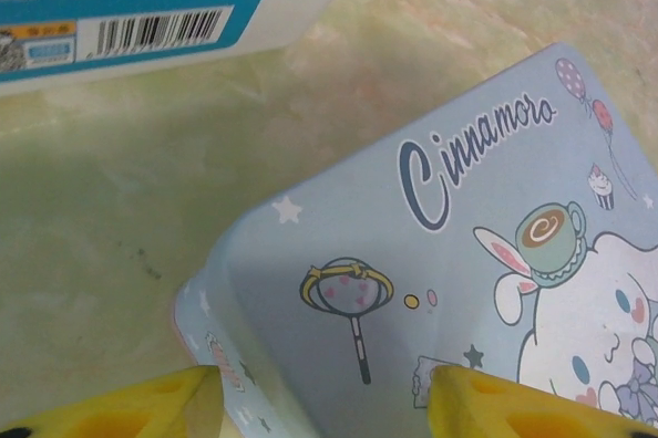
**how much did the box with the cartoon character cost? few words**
Can't tell from the photo

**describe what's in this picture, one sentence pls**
A light blue Cinnamoroll-style box with a white cartoon character on it sits on a greenish marbled surface, with yellow gripper fingers at the bottom and part of another box with a barcode at the top left.

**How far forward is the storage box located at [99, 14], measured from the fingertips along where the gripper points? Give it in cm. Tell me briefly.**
Estimated 5.8 cm.

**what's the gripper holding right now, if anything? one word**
Nothing

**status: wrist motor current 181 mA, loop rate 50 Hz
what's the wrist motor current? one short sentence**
The wrist motor current is 181 mA.

